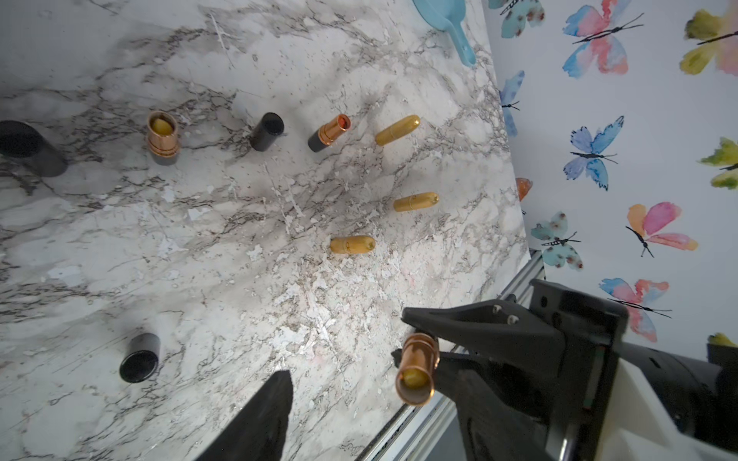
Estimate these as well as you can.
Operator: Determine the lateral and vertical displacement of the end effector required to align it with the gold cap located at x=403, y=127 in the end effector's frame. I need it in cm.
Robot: It's 4.0 cm to the right and 5.4 cm up in the gripper's frame.
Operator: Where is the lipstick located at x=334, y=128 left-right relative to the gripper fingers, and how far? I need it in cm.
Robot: Best guess: 3.8 cm to the left.
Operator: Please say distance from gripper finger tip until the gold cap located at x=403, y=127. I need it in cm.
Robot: 29.3 cm away.
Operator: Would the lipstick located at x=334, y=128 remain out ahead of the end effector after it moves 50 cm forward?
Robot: no
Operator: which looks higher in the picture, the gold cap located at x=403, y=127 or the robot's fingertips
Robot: In the picture, the gold cap located at x=403, y=127 appears higher than the robot's fingertips.
